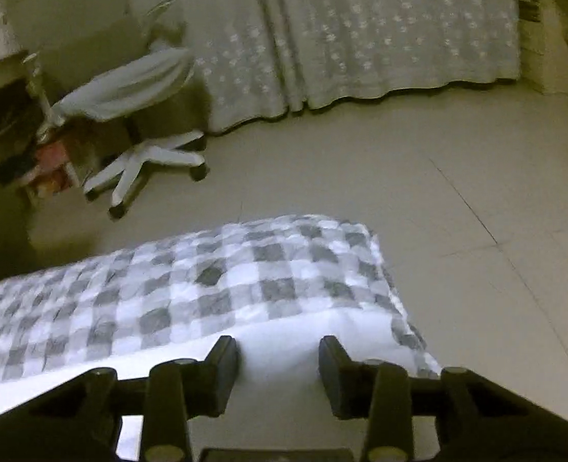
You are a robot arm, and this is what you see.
I'd like to know how much farther the surface at (278, 17) is than the surface at (305, 261) from where the camera is.
(A) 71.6 cm
(B) 187.1 cm
(C) 115.7 cm
C
Find the real distance, not the image one, between the surface at (278, 17) and the surface at (42, 31).
(A) 94.1 cm
(B) 245.9 cm
(C) 152.1 cm
A
What's the range from the camera to the surface at (148, 120)?
(A) 218.1 cm
(B) 145.5 cm
B
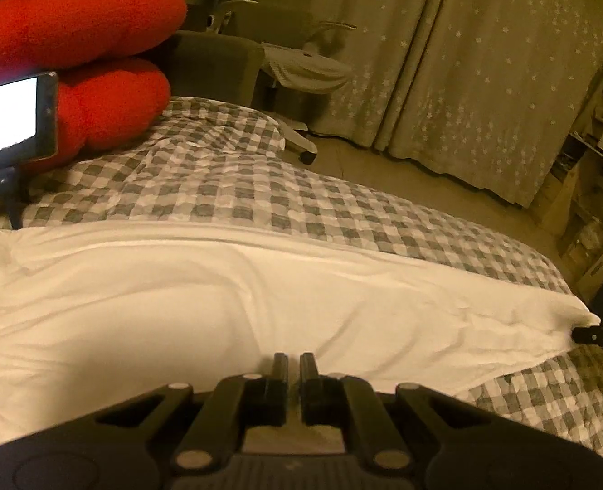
I'd like to know how much farther the surface at (482, 264) is than the surface at (211, 362) from where the camera is.
(A) 25.7 cm
(B) 17.7 cm
B
Find the real distance, not the image one, between the surface at (211, 362) and the surface at (313, 185).
(A) 16.0 cm
(B) 25.6 cm
B
What's the range from the camera to the surface at (204, 46)?
(A) 22.7 cm
(B) 48.4 cm
(C) 33.2 cm
B
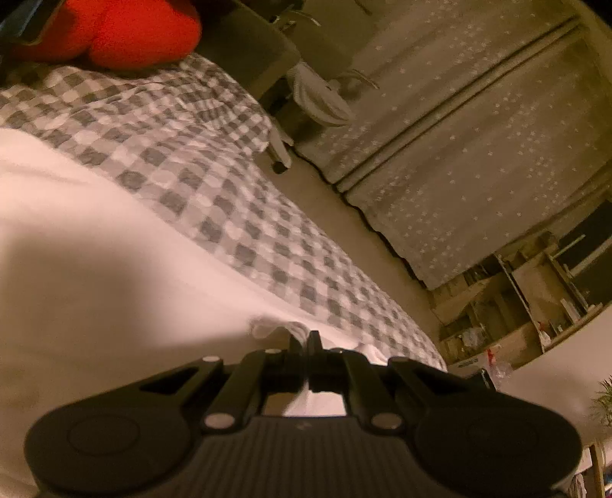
I'd like to know how much farther the surface at (273, 120) is than the surface at (210, 46) from where the camera is.
(A) 94.0 cm
(B) 50.3 cm
(C) 26.9 cm
A
Find the real distance, not the image one, between the surface at (248, 398) and the surface at (210, 46).
(A) 84.5 cm
(B) 18.9 cm
(C) 31.2 cm
(D) 51.3 cm
D
What's the range from the camera to the surface at (378, 172)?
(A) 107.5 cm
(B) 70.1 cm
(C) 164.8 cm
C
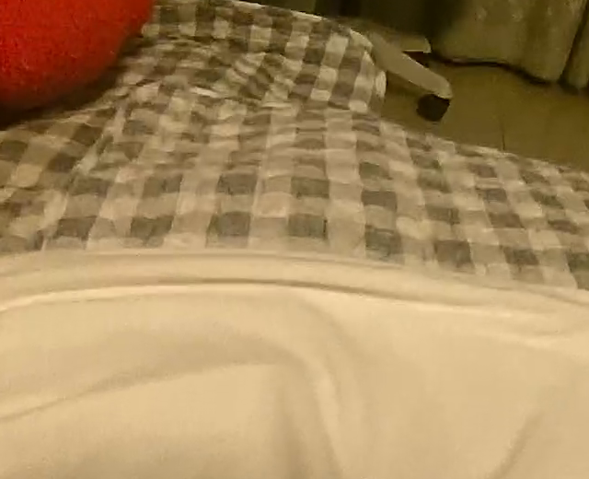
I'd like to know how much farther the surface at (491, 55) is than the surface at (292, 365) from where the camera is.
(A) 90.1 cm
(B) 436.3 cm
(C) 257.8 cm
(D) 152.4 cm
D
Find the real distance, not the image one, between the surface at (491, 55) and the surface at (401, 390).
(A) 80.8 cm
(B) 168.5 cm
B
What's the range from the camera to the surface at (468, 434)?
(A) 90.7 cm
(B) 43.7 cm
(C) 21.1 cm
(D) 10.1 cm
C
